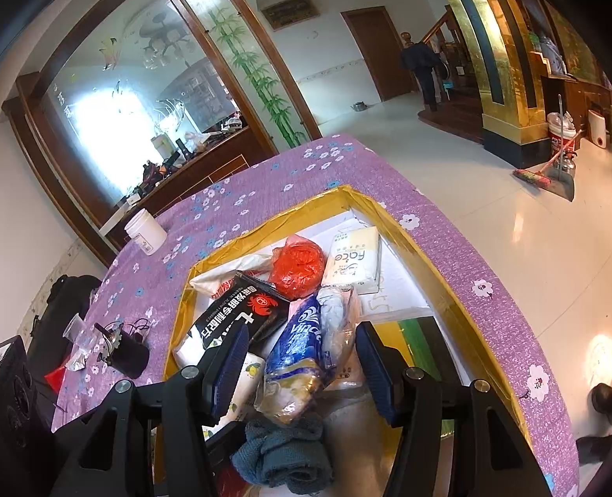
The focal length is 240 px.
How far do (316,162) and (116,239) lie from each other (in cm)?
154.6

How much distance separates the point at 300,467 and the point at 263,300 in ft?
0.491

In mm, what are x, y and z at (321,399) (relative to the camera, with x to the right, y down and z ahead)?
(10, 92, 126)

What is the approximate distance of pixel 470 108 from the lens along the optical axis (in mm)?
1795

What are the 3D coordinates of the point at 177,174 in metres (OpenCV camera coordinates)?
(-0.676, -0.400, 1.106)

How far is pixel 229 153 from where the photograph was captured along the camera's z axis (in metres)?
1.111

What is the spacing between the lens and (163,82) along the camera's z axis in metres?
0.939

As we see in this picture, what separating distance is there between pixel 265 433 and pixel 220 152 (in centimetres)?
122.8

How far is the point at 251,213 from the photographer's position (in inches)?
17.25

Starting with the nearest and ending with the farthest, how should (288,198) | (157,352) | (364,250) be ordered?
1. (364,250)
2. (157,352)
3. (288,198)

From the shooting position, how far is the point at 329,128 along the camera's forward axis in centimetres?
353.9

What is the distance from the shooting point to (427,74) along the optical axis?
1997 millimetres

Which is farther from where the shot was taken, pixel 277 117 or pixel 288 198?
pixel 277 117

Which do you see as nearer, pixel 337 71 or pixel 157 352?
pixel 157 352

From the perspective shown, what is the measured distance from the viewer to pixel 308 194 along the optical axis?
395 mm

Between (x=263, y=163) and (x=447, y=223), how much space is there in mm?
519

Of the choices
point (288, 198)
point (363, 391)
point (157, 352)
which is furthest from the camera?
point (288, 198)

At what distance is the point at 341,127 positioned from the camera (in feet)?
11.063

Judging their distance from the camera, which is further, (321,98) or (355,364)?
(321,98)

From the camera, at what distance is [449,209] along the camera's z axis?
125.4 cm

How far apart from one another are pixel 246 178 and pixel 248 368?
1.844ft

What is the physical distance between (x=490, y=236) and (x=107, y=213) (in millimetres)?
2402

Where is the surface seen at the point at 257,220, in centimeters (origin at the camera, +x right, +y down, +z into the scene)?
(-8.2, -4.8, 40.2)
